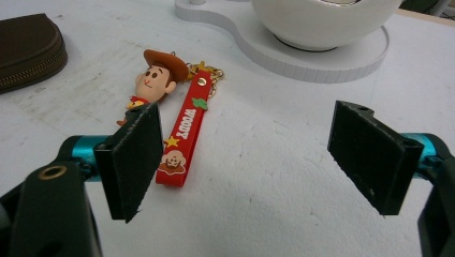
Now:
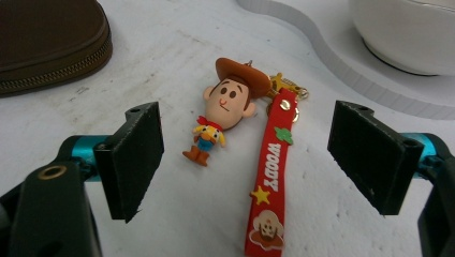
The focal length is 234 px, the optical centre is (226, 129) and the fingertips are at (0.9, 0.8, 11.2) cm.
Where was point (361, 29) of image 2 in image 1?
[261, 21]
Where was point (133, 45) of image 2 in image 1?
[85, 54]
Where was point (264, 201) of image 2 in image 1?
[174, 145]
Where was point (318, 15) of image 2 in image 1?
[238, 17]
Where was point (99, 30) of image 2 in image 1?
[51, 41]
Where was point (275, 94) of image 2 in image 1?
[195, 75]
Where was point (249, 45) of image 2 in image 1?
[182, 45]
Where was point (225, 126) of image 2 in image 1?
[151, 100]
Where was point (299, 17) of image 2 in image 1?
[224, 20]
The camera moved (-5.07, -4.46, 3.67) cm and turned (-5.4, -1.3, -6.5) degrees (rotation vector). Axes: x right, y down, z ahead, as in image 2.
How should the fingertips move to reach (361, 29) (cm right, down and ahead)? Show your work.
In image 1: (261, 21)
Lens distortion: small
Corrected for the turn = (261, 21) rotated by (5.4, 1.3, 6.5) degrees = (282, -2)
Shift in x = 282 - 361 = -79 px
Pixels from centre = 282 - 226 = 56 px
Depth = (focal length * move right - pixels from centre * move ahead) / shift = (234 * (-5.07) - 56 * 3.67) / (-79) = (-1186.38 - 205.52) / (-79) = -1391.9 / (-79) = 17.6 cm
Right of the camera = (x - centre x) * depth / focal length = (361 - 226) * 17.6 / 234 = 10.2 cm
Down from the camera = (y - centre y) * depth / focal length = (29 - 129) * 17.6 / 234 = -7.5 cm
Offset = (right, down, depth) - fingertips = (10.2, -7.5, 17.6) - (0.9, 0.8, 11.2) = (9.3, -8.3, 6.4) cm
Would closing now pinch that exact spot? no
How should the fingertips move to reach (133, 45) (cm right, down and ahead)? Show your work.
In image 1: (85, 54)
Lens distortion: small
Corrected for the turn = (85, 54) rotated by (5.4, 1.3, 6.5) degrees = (98, 14)
Shift in x = 98 - 133 = -35 px
Pixels from centre = 98 - 226 = -128 px
Depth = (focal length * move right - pixels from centre * move ahead) / shift = (234 * (-5.07) - (-128) * 3.67) / (-35) = (-1186.38 - (-469.76)) / (-35) = -716.62 / (-35) = 20.5 cm
Right of the camera = (x - centre x) * depth / focal length = (133 - 226) * 20.5 / 234 = -8.1 cm
Down from the camera = (y - centre y) * depth / focal length = (45 - 129) * 20.5 / 234 = -7.4 cm
Offset = (right, down, depth) - fingertips = (-8.1, -7.4, 20.5) - (0.9, 0.8, 11.2) = (-9.0, -8.2, 9.3) cm
Would closing now pinch that exact spot? no
